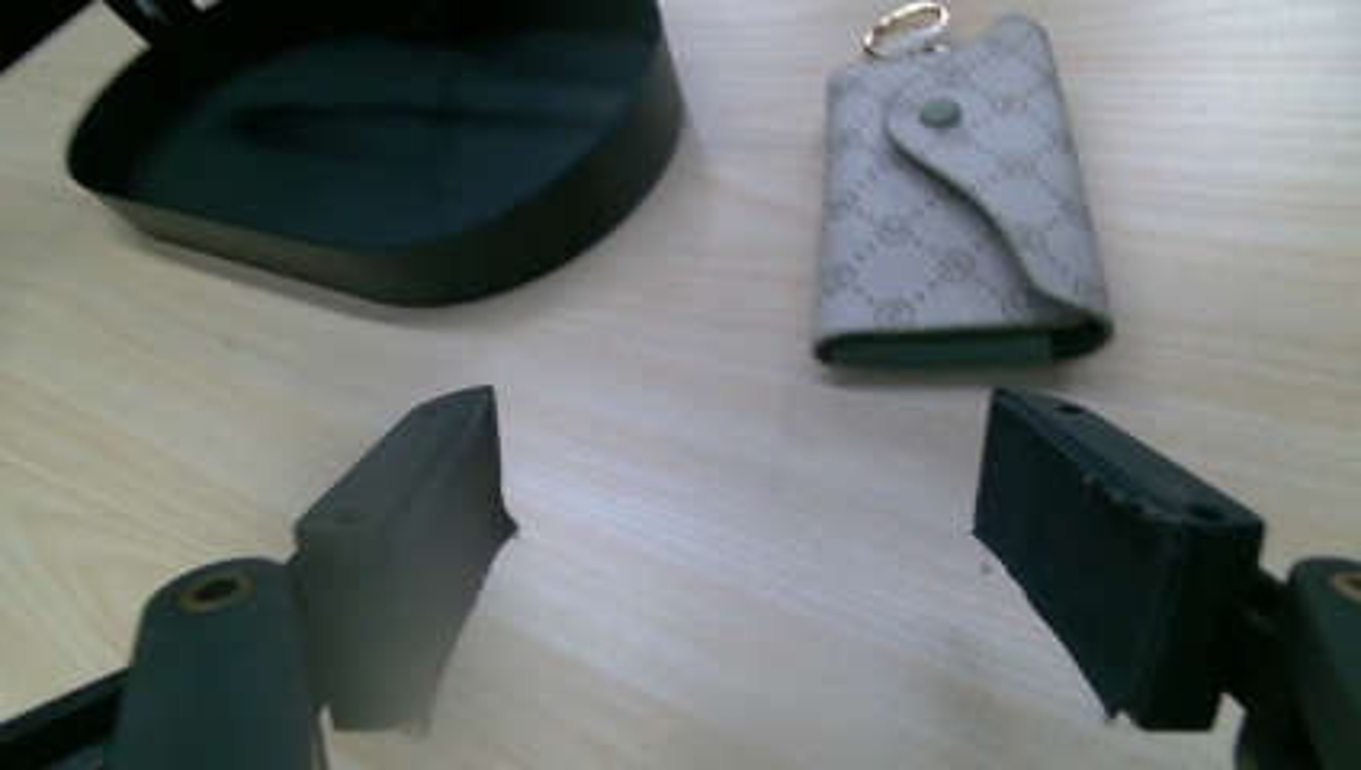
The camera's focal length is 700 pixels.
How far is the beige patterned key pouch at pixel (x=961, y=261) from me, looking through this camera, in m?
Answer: 0.162 meters.
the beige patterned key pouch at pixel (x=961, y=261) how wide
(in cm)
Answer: 6.0 centimeters wide.
